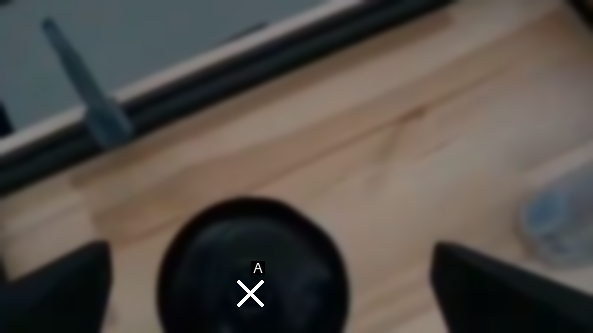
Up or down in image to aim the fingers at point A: down
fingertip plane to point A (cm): 1.0
